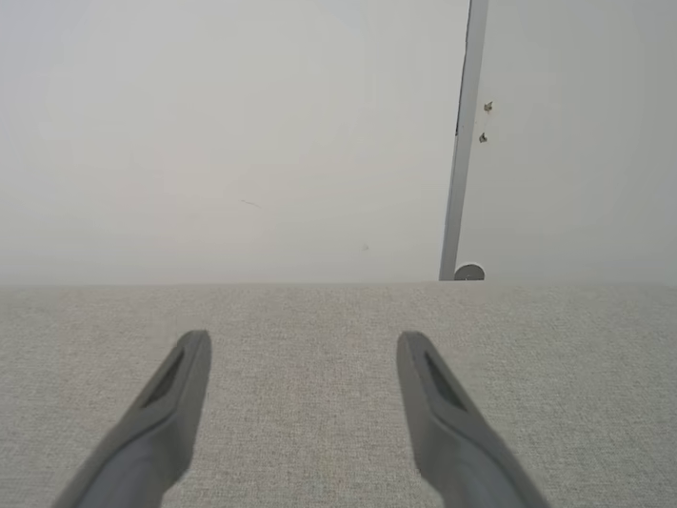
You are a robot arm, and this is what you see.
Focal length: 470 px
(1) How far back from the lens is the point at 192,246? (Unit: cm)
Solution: Approximately 64.1 cm
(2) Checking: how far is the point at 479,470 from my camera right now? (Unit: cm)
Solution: Approximately 7.3 cm
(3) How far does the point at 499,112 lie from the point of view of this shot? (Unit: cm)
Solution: Approximately 63.1 cm
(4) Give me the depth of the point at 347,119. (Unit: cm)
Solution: Approximately 58.5 cm
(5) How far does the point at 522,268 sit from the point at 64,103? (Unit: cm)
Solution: Approximately 65.8 cm
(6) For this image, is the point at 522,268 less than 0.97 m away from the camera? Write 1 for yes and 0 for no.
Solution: 1
